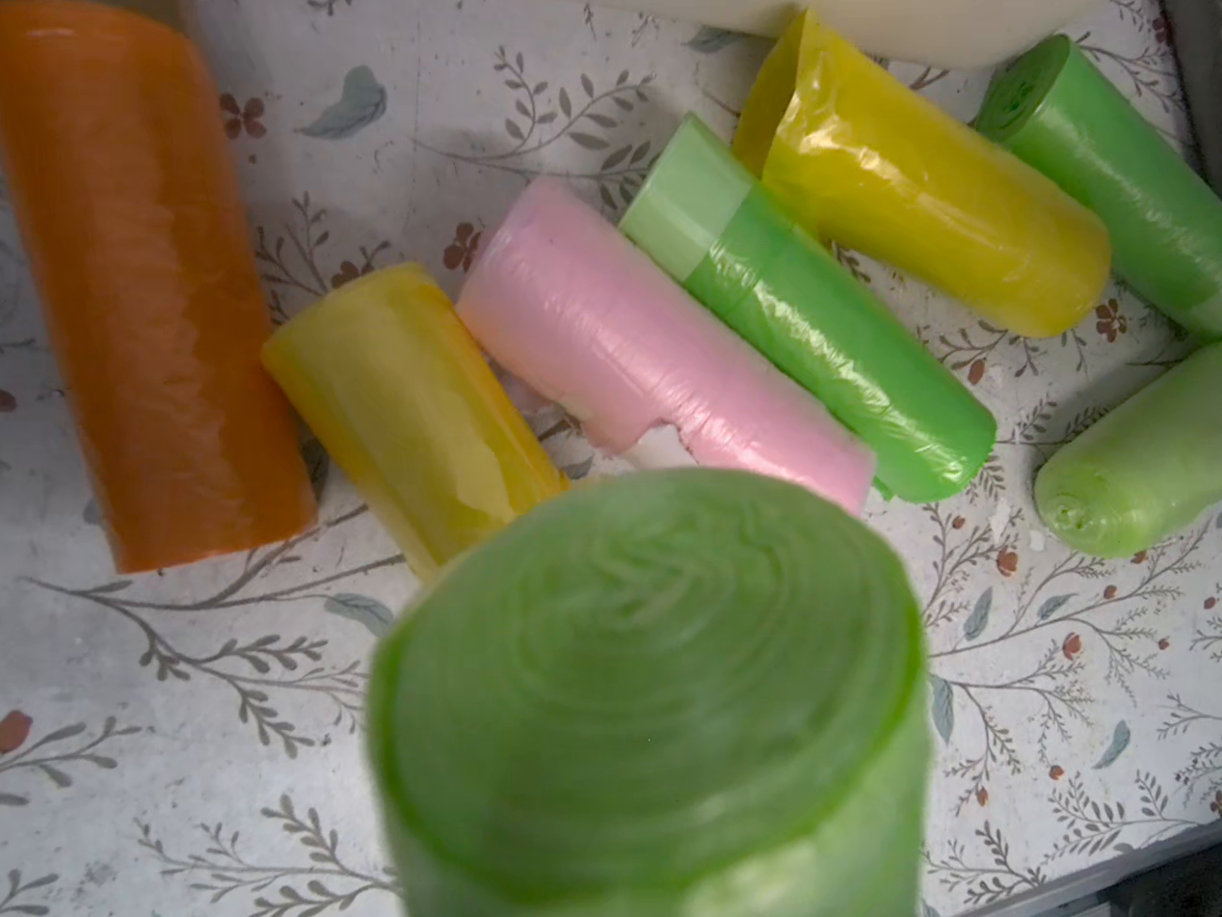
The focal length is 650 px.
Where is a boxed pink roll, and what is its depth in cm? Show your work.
Pixel: (570, 307)
Endpoints: (606, 452), (718, 321)
Size in the image = sqrt((718 - 606)**2 + (452 - 321)**2) = 172 px
Physical size ~ 4.8 cm
Distance = focal length * physical size / size in the image = 650 * 4.8 / 172 = 18.1 cm
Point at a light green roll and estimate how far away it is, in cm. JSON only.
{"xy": [1192, 258], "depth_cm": 26.5}
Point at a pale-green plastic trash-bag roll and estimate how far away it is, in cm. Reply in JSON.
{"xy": [1180, 447], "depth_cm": 24.9}
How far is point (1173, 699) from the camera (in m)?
0.330
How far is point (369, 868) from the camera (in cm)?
21.0
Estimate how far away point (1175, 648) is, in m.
0.327
